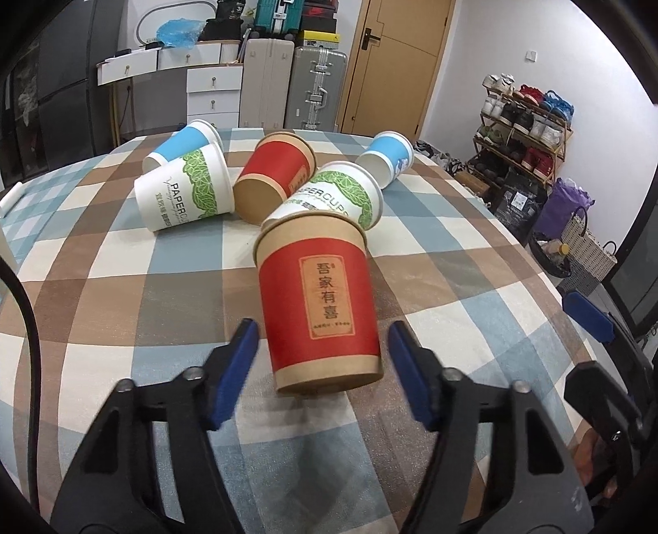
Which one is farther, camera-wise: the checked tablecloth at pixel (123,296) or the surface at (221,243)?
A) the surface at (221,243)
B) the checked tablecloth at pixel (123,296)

A

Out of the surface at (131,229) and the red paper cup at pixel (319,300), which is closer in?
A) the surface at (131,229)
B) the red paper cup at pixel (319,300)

B

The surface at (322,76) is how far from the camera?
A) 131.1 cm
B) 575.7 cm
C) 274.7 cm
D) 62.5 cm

A

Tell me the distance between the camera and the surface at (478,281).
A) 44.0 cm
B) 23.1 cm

B

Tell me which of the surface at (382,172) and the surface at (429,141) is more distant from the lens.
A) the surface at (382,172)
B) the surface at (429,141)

B

